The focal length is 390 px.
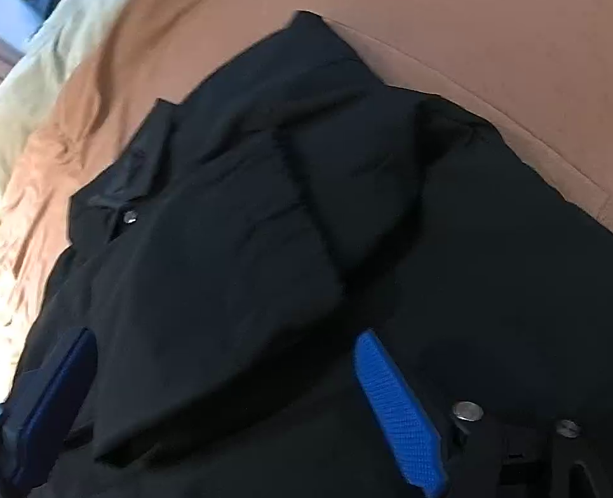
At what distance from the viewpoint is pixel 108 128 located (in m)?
0.543

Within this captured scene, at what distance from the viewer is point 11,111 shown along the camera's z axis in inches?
29.40

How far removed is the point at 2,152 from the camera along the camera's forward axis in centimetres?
76.3

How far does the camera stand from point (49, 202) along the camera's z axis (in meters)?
0.596

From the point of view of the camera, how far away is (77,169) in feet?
1.849

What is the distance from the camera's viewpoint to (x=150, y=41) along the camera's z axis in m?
0.521
